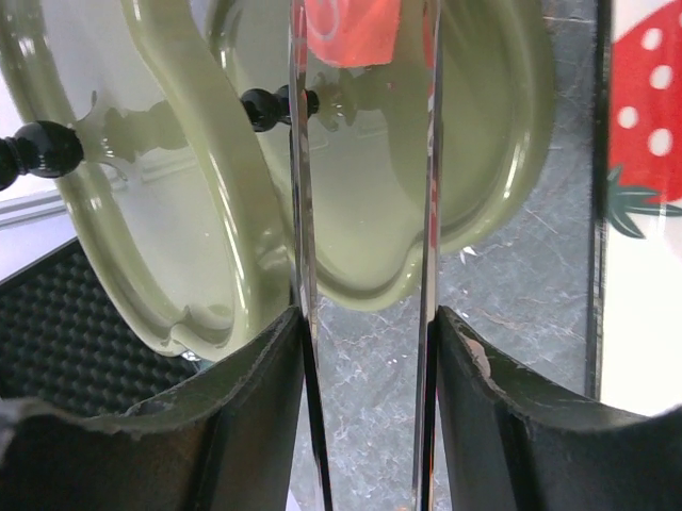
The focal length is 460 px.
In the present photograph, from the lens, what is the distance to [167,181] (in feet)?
0.637

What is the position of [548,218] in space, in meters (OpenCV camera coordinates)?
(0.094, -0.017, 0.203)

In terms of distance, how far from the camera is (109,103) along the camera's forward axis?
199 mm

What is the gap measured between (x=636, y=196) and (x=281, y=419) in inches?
5.90

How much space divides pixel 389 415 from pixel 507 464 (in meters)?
0.328

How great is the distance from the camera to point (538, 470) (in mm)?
52

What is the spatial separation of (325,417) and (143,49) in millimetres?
405

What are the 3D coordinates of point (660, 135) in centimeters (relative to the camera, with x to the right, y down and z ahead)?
(11.2, -4.2, 15.3)

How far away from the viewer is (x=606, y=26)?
14.8cm

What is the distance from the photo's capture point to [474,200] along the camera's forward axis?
0.720 feet

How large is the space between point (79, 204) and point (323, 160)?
14.8cm

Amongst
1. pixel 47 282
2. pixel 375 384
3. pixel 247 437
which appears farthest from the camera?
pixel 47 282

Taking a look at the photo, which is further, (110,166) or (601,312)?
(110,166)

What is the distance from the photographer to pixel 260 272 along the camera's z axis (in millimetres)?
142

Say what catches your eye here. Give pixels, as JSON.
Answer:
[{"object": "red-orange cake", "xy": [353, 26]}]

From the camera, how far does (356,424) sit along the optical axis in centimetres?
42.2

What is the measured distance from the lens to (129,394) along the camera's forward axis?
57.2 centimetres

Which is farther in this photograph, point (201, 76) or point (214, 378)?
point (201, 76)
